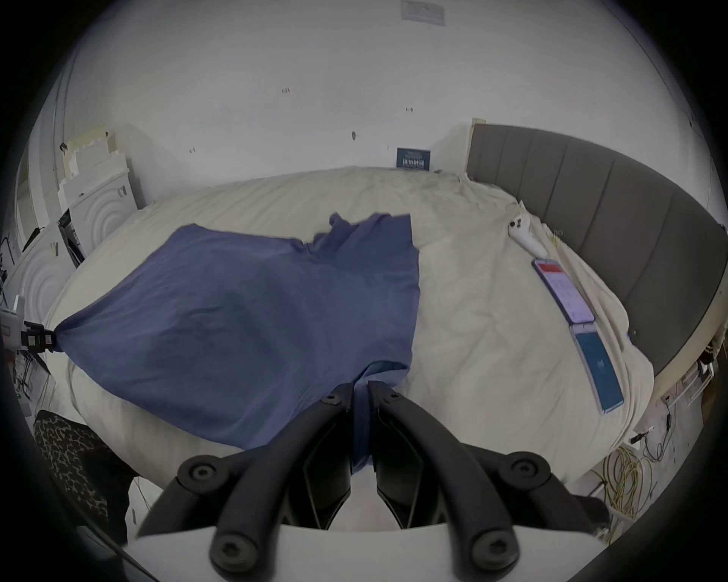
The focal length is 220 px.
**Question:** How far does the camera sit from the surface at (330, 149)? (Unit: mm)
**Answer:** Around 936 mm

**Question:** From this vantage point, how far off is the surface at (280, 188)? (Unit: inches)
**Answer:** Around 26.9 in

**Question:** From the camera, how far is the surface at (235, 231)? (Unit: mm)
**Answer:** Around 427 mm

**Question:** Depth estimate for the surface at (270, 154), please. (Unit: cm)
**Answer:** Around 92.2 cm

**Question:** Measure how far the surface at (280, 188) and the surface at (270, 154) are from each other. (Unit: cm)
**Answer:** Around 47.1 cm

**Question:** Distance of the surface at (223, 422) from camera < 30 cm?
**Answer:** Yes

